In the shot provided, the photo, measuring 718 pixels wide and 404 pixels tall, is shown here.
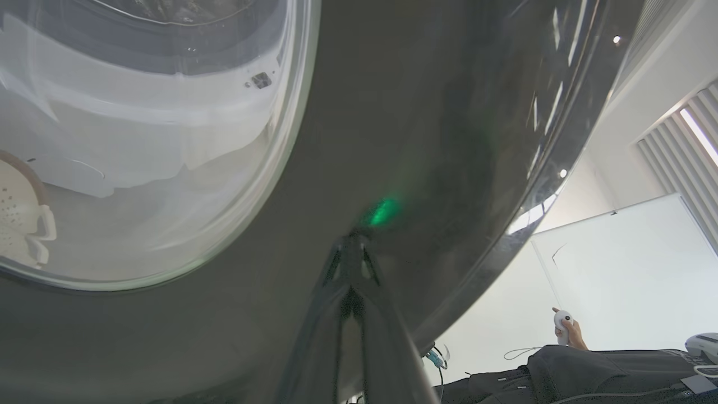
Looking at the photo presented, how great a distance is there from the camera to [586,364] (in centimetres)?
84.5

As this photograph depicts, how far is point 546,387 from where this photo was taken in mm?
837

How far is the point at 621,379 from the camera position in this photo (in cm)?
79.9
